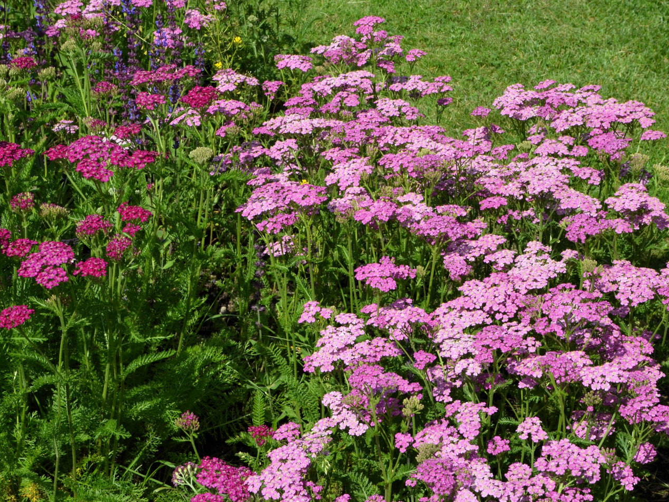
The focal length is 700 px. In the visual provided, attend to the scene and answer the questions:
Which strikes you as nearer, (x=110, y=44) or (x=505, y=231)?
(x=505, y=231)

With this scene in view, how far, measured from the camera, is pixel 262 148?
4289 mm

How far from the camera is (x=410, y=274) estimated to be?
346 cm

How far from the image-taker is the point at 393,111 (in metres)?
4.51

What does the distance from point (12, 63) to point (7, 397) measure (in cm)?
216

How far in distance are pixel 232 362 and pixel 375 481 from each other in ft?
3.34

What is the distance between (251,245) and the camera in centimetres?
403

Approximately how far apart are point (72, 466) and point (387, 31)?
606 cm

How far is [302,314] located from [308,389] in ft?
1.25

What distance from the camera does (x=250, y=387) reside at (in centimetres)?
376

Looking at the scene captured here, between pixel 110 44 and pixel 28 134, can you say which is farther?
pixel 110 44

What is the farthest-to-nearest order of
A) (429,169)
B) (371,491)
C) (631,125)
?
(631,125), (429,169), (371,491)

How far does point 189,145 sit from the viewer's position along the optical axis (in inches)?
186

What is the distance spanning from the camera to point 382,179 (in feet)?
14.4

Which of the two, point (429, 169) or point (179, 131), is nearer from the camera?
point (429, 169)

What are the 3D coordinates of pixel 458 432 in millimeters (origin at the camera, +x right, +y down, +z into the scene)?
(517, 756, 2916)

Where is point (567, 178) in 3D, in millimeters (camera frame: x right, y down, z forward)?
(1324, -415, 3996)

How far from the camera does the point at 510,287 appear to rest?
336 centimetres

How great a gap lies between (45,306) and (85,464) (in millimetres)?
896

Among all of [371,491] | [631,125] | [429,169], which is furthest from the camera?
[631,125]

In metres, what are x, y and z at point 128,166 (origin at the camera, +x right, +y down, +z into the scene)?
(-0.94, -0.39, 3.16)

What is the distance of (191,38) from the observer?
246 inches

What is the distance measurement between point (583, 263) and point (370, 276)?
1049 millimetres
